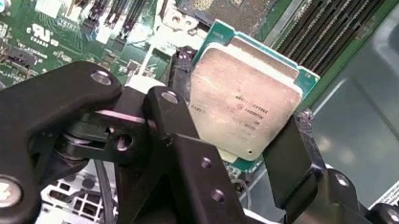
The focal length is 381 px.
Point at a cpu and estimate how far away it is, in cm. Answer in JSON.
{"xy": [241, 98], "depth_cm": 14.6}
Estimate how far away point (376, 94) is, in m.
0.218
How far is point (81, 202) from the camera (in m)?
0.308
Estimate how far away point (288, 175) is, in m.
0.139
